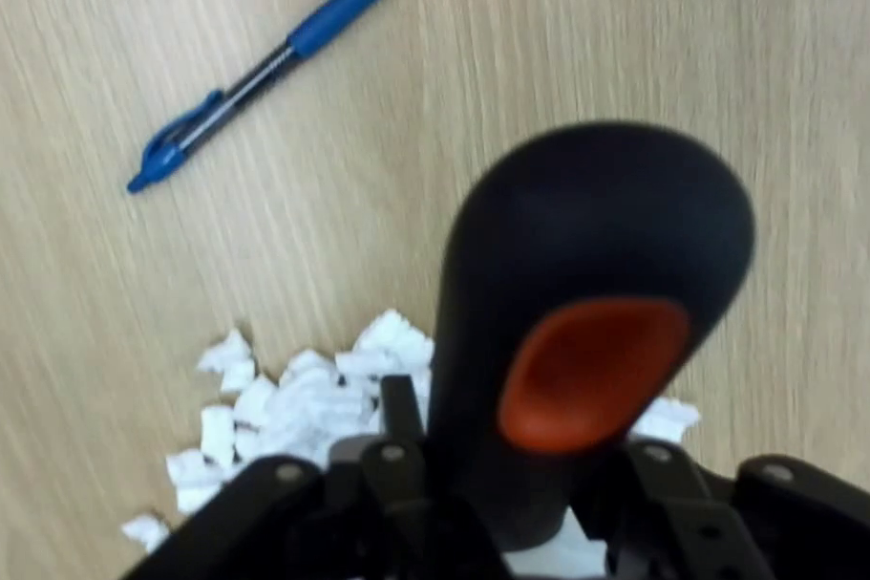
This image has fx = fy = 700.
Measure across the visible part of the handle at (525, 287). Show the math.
True size ≈ 3.8 cm
Opposite edges: (452, 231), (659, 390)
Apparent size = √((659 − 452)² + (390 − 231)²) = 261 px
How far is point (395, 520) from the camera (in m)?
0.101
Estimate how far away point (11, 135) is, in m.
0.277
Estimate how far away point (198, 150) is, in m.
0.279
